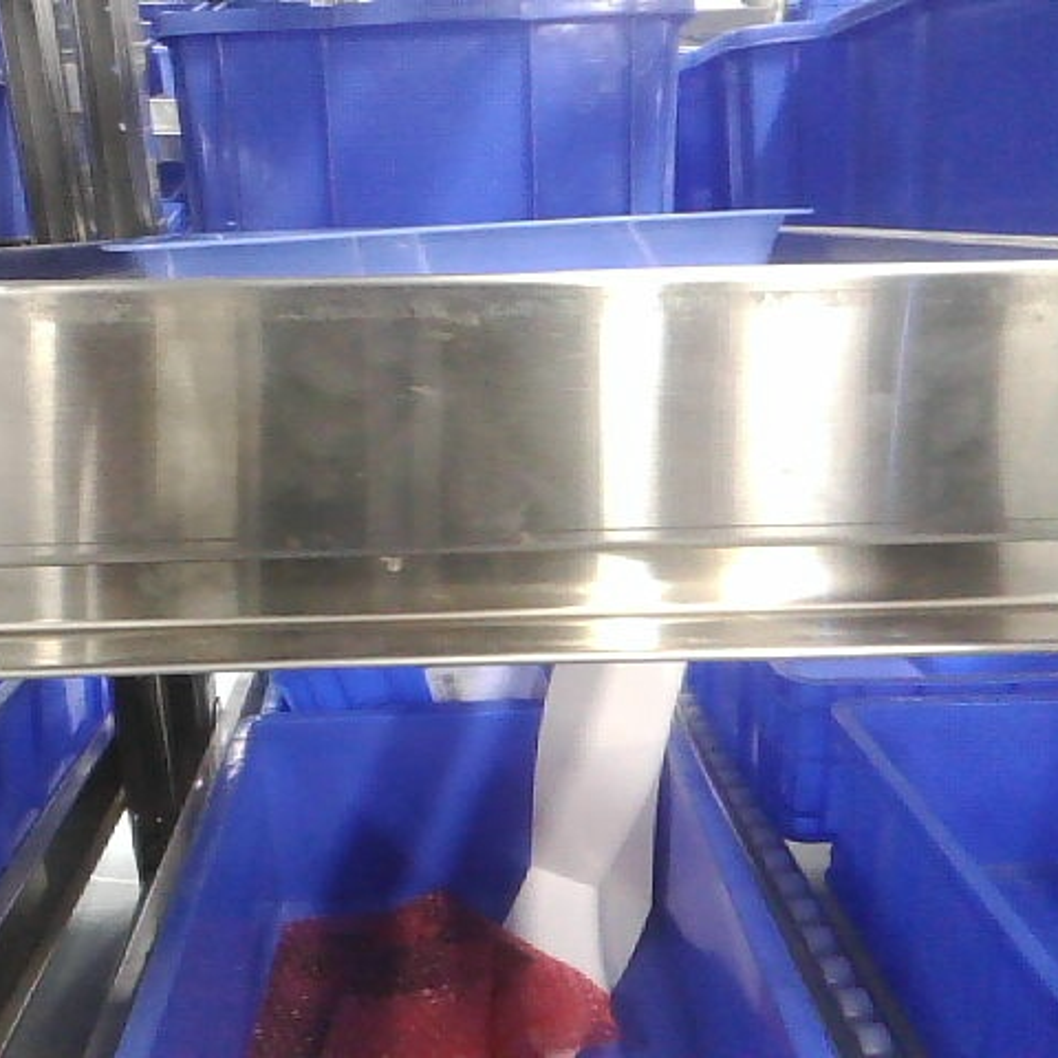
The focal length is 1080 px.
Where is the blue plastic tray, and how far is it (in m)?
(708, 234), 0.500 m
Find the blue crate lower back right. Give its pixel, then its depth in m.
(783, 710), 0.993 m
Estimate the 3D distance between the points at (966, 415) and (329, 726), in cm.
69.0
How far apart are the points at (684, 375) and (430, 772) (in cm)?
67.7
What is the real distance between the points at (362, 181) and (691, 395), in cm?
53.1
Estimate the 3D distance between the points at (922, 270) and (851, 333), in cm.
2.2
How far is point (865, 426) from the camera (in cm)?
26.8
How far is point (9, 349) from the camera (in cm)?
25.8
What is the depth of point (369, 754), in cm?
88.7
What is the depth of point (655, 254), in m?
0.501
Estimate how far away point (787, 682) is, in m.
0.982
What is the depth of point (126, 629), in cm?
30.6
